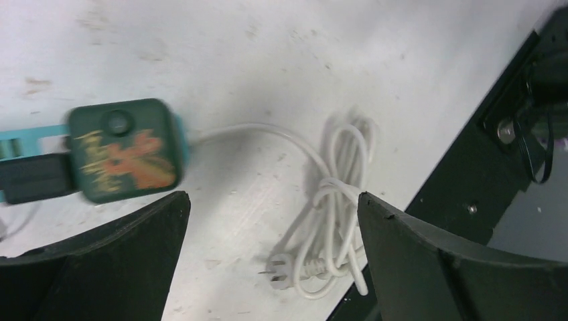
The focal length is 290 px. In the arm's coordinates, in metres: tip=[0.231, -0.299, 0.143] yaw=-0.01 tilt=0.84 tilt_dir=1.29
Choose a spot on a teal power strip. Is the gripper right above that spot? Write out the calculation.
Teal power strip: at (23, 144)
Spot straight below the gripper: (237, 170)
Offset right in the image: about -0.154 m
Offset up in the image: about 0.025 m
Image right, in the arm's axes = (cos(yaw), sin(yaw)) = (cos(-0.01), sin(-0.01)) = (1.000, -0.010)
Image up, in the arm's axes = (-sin(yaw), cos(yaw)) = (0.010, 1.000)
Move = offset right * image right + offset up * image up = -0.154 * (1.000, -0.010) + 0.025 * (0.010, 1.000) = (-0.154, 0.027) m
Target = tip + move = (0.231, -0.299) + (-0.154, 0.027) = (0.077, -0.272) m
Distance to move = sqrt((-0.154)^2 + 0.027^2) = 0.156 m
Lined up (within 0.02 m)? 0.156 >= 0.02, so no
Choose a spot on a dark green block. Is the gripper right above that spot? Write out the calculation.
Dark green block: at (124, 150)
Spot straight below the gripper: (237, 170)
Offset right in the image: about -0.077 m
Offset up in the image: about 0.023 m
Image right, in the arm's axes = (cos(yaw), sin(yaw)) = (cos(-0.01), sin(-0.01)) = (1.000, -0.010)
Image up, in the arm's axes = (-sin(yaw), cos(yaw)) = (0.010, 1.000)
Move = offset right * image right + offset up * image up = -0.077 * (1.000, -0.010) + 0.023 * (0.010, 1.000) = (-0.077, 0.024) m
Target = tip + move = (0.231, -0.299) + (-0.077, 0.024) = (0.154, -0.275) m
Distance to move = sqrt((-0.077)^2 + 0.024^2) = 0.081 m
Lined up (within 0.02 m)? 0.081 >= 0.02, so no
